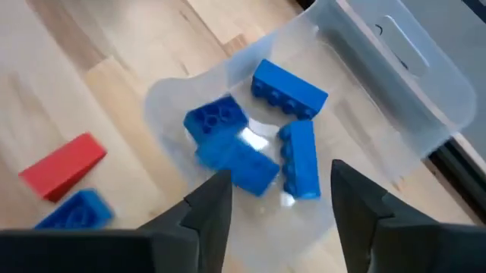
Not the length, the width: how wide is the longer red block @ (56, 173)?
31 millimetres
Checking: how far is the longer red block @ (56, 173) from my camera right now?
204 millimetres
